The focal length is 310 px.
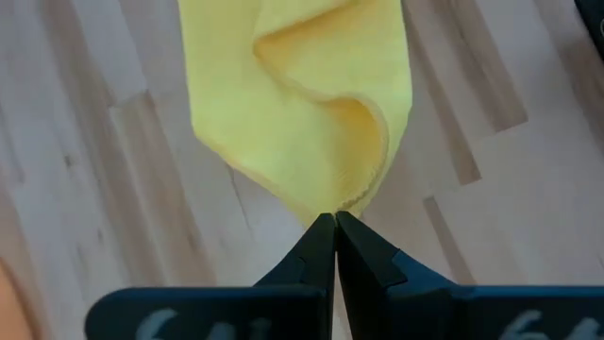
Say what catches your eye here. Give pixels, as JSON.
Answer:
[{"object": "cloth", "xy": [302, 105]}]

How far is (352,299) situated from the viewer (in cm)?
8.3

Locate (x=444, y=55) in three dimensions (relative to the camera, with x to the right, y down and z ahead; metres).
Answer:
(0.101, -0.086, 0.221)

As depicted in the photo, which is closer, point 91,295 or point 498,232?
point 498,232

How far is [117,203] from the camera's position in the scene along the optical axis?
272mm

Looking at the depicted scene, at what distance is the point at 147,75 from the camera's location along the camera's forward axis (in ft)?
0.878

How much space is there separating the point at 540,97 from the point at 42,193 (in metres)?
0.425

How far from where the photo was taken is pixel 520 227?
210mm

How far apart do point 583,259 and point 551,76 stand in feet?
0.411

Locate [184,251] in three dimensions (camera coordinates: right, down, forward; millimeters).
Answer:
(-102, 67, 259)

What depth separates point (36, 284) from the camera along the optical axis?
0.288m

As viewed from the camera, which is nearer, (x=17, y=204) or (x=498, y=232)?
(x=498, y=232)

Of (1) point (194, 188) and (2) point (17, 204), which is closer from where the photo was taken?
(1) point (194, 188)

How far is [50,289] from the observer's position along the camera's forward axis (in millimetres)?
285

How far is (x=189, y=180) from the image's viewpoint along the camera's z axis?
0.259 m

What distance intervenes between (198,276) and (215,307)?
0.804 ft

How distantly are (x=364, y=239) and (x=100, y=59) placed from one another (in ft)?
1.008

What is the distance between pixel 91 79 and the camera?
27.9 centimetres
